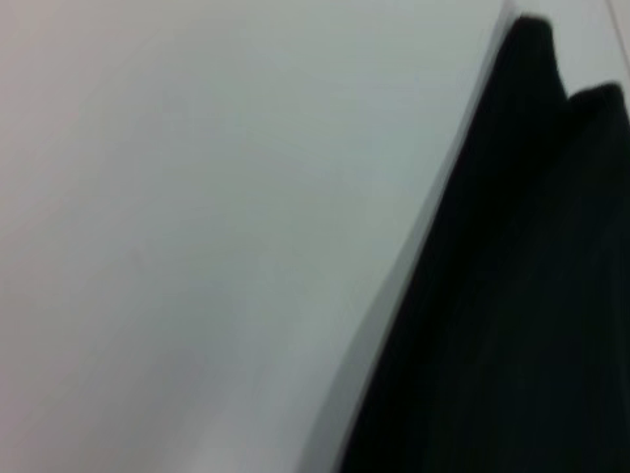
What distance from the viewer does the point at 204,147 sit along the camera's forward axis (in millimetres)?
150

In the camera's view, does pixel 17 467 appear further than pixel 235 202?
No

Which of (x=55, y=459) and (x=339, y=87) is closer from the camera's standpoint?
(x=55, y=459)

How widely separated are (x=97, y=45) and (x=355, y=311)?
0.085 meters

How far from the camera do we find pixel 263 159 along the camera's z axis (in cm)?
16.3

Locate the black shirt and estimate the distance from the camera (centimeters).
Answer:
[540,379], 22.2 centimeters

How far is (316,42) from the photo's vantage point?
17.7 cm

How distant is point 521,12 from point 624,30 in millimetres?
108

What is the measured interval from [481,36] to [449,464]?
0.126 meters

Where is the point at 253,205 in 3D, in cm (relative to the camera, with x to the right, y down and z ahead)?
(-1.2, -0.6, 16.0)

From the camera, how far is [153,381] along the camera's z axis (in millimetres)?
138

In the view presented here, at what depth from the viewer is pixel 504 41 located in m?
0.247

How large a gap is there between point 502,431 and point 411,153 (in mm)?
76

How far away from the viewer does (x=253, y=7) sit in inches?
6.37

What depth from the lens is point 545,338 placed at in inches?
8.80

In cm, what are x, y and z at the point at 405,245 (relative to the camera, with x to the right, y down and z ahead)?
(2.3, 0.2, 20.4)

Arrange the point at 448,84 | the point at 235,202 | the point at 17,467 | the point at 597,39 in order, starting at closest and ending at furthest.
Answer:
the point at 17,467, the point at 235,202, the point at 448,84, the point at 597,39

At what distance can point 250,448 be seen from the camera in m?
0.157
